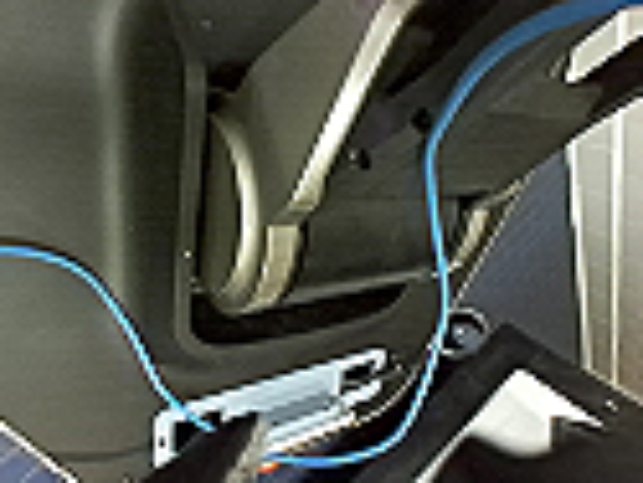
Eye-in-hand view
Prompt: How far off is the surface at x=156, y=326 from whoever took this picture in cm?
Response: 28.9

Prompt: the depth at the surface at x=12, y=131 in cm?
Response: 22.8

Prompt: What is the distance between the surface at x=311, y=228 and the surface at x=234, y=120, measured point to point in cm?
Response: 6.7

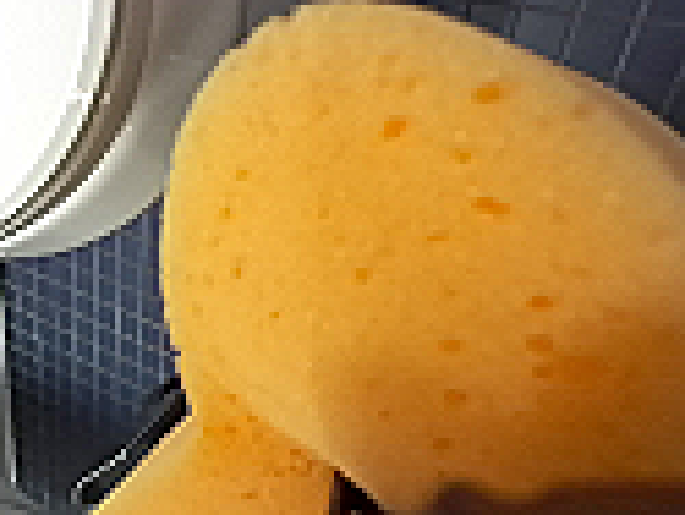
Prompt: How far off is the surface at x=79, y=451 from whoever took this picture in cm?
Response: 104.7

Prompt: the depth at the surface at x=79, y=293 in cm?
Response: 88.4

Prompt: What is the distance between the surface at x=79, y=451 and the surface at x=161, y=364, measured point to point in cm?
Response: 40.7

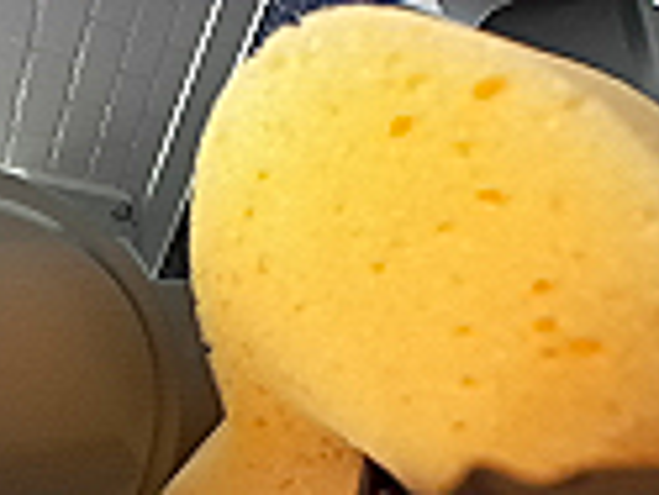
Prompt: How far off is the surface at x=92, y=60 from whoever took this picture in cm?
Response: 99.9

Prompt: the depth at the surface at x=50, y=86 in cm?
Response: 97.0

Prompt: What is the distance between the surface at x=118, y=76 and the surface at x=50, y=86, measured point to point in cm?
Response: 14.5

